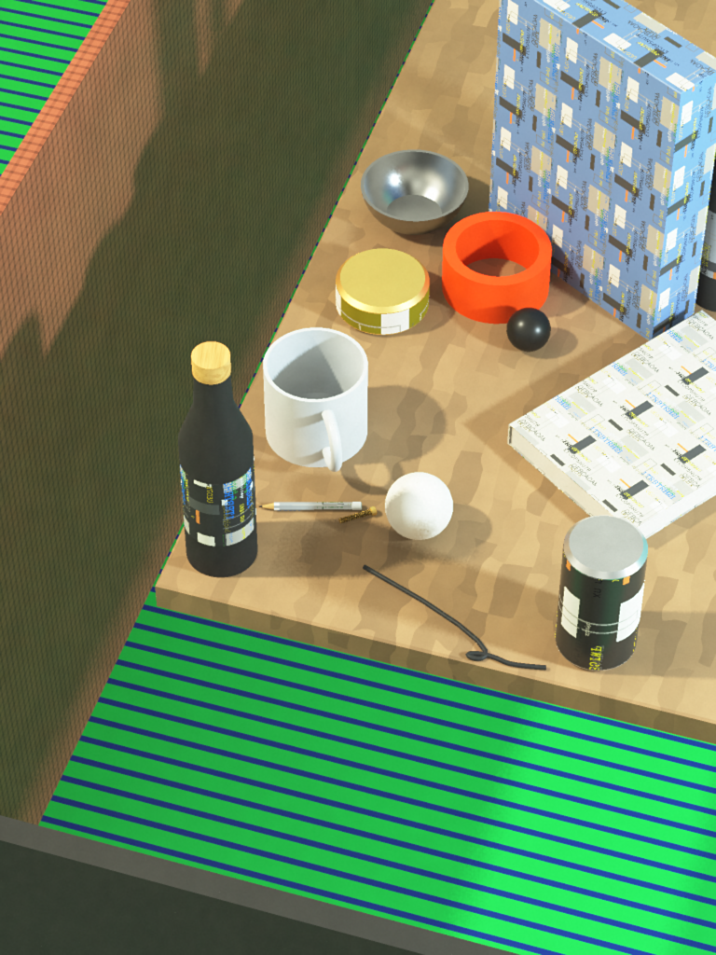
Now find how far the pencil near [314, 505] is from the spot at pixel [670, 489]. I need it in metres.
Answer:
About 0.30 meters.
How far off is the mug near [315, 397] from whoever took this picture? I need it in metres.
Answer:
About 2.31 meters.
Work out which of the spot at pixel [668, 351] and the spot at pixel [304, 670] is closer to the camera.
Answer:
The spot at pixel [668, 351].
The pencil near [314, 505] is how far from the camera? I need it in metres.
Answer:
About 2.22 meters.
